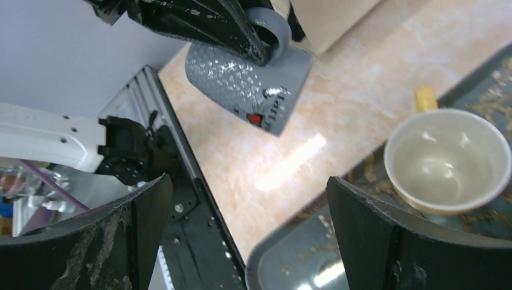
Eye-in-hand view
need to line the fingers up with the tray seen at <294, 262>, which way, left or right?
Right.

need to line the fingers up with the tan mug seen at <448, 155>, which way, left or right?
Right.

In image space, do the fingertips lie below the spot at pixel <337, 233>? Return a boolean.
False.

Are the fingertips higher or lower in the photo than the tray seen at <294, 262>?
Higher.

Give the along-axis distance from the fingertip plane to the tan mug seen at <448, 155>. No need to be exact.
~8 centimeters.

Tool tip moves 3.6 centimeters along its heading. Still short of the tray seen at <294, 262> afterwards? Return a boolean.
False

